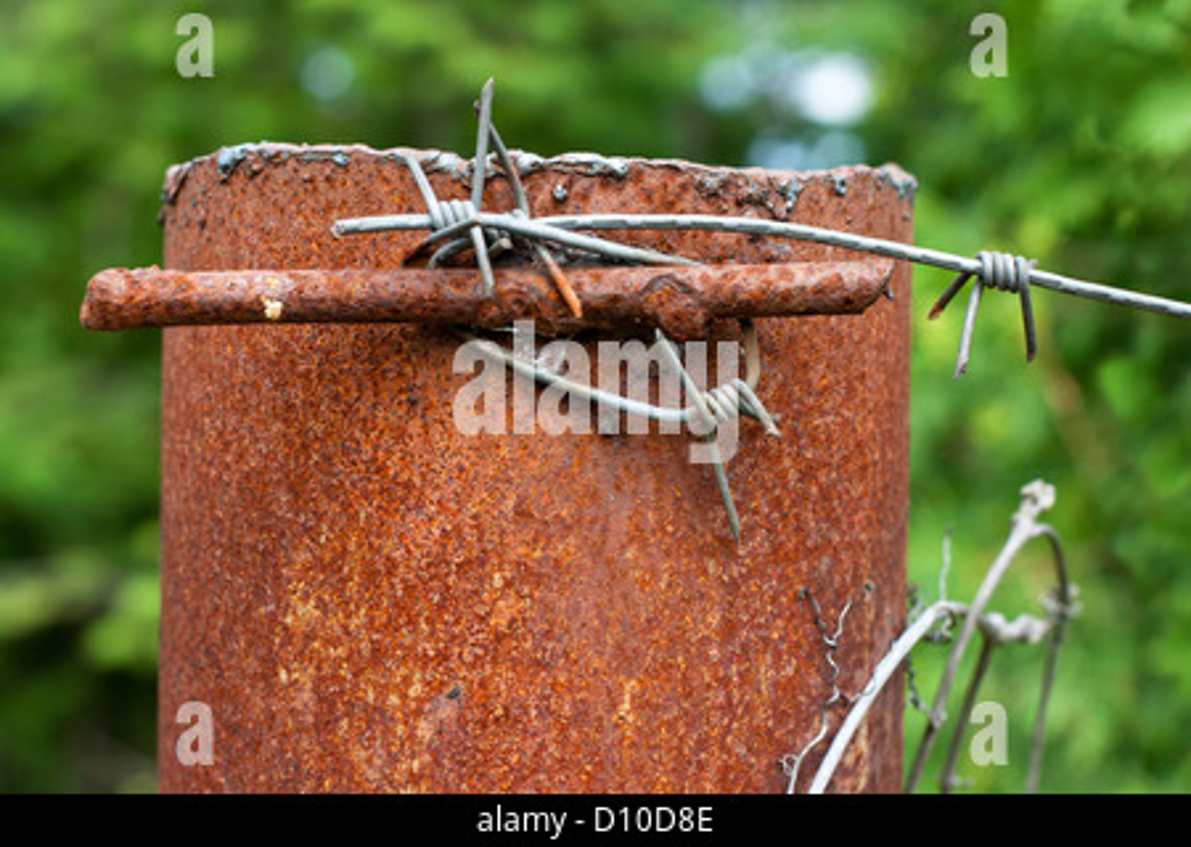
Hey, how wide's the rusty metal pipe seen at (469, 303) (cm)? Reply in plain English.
Just about 1.2 centimetres.
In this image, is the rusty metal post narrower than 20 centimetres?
yep
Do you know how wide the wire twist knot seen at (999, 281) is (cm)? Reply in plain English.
2.1 centimetres or so.
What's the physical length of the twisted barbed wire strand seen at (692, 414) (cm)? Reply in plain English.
7.0 centimetres or so.
